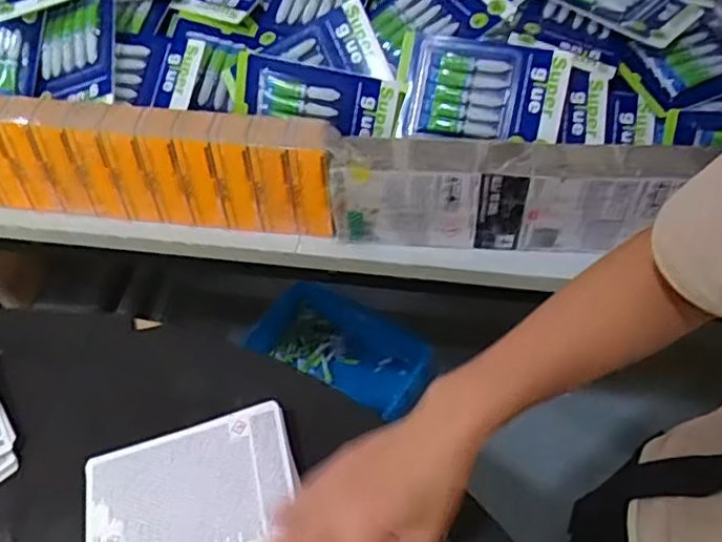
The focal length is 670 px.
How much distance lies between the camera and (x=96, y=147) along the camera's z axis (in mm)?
681

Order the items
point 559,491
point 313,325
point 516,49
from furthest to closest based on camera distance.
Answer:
1. point 313,325
2. point 559,491
3. point 516,49

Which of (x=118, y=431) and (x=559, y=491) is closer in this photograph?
(x=118, y=431)

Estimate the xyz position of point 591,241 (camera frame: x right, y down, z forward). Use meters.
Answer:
(0.228, -0.030, 0.662)

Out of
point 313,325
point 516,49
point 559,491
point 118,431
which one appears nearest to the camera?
point 118,431

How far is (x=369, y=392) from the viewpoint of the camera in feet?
4.759

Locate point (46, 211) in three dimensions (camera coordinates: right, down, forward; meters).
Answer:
(-0.357, -0.067, 0.760)

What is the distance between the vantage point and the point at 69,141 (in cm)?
68.1

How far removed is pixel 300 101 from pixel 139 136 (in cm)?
16.4

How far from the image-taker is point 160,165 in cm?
68.4

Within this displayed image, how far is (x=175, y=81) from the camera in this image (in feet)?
2.397

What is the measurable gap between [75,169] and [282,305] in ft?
2.999

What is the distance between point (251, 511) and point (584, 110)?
489 mm

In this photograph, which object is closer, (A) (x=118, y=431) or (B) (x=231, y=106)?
(A) (x=118, y=431)

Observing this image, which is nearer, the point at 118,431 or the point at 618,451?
the point at 118,431

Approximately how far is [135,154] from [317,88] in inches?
7.72

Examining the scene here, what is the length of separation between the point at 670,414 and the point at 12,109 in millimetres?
1301

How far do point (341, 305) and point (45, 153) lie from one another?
2.973ft

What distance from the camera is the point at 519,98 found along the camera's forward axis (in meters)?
0.657

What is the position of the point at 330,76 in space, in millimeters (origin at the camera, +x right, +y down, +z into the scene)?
(-31, -196, 672)

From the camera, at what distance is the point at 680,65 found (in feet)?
2.298

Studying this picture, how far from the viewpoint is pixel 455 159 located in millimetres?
628

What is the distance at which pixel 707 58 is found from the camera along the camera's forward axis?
27.83 inches
